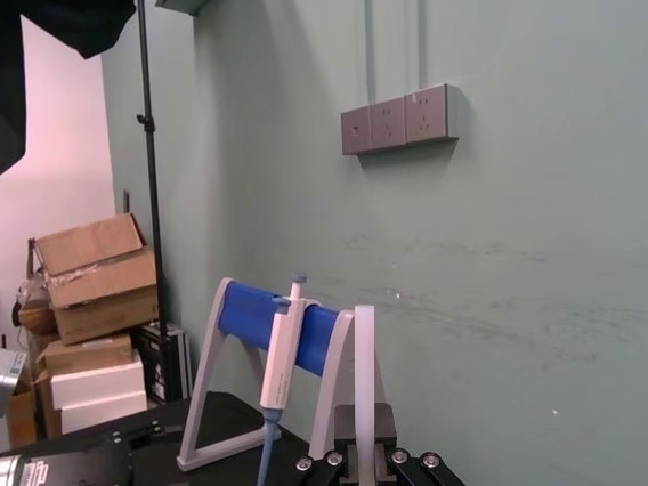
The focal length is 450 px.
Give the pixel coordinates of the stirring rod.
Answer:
[365,364]

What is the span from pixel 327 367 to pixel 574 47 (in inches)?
21.53

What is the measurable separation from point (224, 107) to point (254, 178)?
10.94 inches

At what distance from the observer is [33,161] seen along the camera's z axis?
2.30 m

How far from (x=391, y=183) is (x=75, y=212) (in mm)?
2103

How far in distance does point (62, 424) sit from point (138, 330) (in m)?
0.42

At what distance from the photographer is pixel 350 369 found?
440 mm

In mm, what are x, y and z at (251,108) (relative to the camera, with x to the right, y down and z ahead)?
(-202, -375, 1274)

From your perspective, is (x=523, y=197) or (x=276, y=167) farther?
(x=276, y=167)

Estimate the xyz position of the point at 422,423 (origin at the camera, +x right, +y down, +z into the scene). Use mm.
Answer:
(195, 357, 867)

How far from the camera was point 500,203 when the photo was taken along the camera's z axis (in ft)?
2.33

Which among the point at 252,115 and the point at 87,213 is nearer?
the point at 252,115

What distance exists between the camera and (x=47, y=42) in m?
2.31

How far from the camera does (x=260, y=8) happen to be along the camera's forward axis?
1.20 m

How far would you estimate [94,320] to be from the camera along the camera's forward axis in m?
1.75

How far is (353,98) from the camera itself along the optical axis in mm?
954

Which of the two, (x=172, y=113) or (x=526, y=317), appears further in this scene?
(x=172, y=113)

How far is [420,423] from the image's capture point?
86.9 cm
